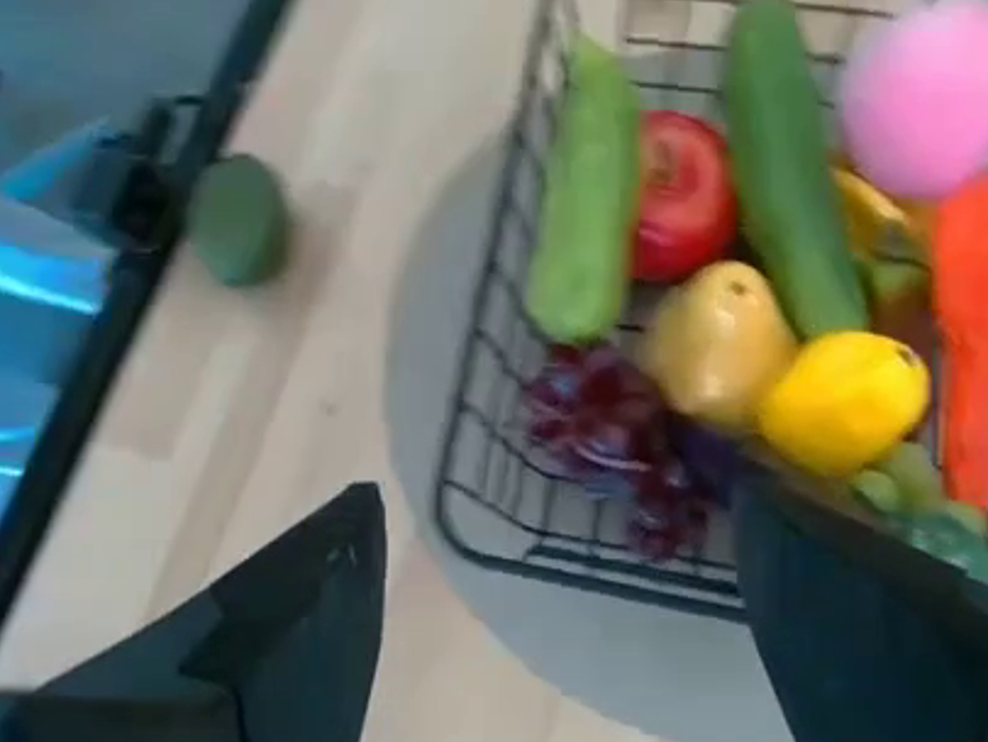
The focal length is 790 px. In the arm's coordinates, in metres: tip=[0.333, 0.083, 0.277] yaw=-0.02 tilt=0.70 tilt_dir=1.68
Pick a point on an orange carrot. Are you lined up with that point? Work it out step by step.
Orange carrot: pixel (972, 320)
Where the gripper would land if lowered straight down: (564, 622)
Offset right in the picture ~ 0.165 m
Offset up in the picture ~ 0.109 m
Picture right, in the arm's axes = (cos(yaw), sin(yaw)) = (cos(-0.02), sin(-0.02)) = (1.000, -0.020)
Picture up, in the arm's axes = (-sin(yaw), cos(yaw)) = (0.020, 1.000)
Move = offset right * picture right + offset up * picture up = 0.165 * (1.000, -0.020) + 0.109 * (0.020, 1.000) = (0.167, 0.106) m
New position = tip + move = (0.333, 0.083) + (0.167, 0.106) = (0.500, 0.189) m
Distance to move = sqrt(0.167**2 + 0.106**2) = 0.198 m
Lined up (within 0.02 m)? 0.198 >= 0.02, so no
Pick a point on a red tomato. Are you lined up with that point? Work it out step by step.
Red tomato: pixel (684, 194)
Where the gripper would land if lowered straight down: (564, 622)
Offset right in the picture ~ 0.061 m
Offset up in the picture ~ 0.186 m
Picture right, in the arm's axes = (cos(yaw), sin(yaw)) = (cos(-0.02), sin(-0.02)) = (1.000, -0.020)
Picture up, in the arm's axes = (-sin(yaw), cos(yaw)) = (0.020, 1.000)
Move = offset right * picture right + offset up * picture up = 0.061 * (1.000, -0.020) + 0.186 * (0.020, 1.000) = (0.065, 0.185) m
New position = tip + move = (0.333, 0.083) + (0.065, 0.185) = (0.398, 0.268) m
Distance to move = sqrt(0.065**2 + 0.185**2) = 0.196 m
Lined up (within 0.02 m)? 0.196 >= 0.02, so no
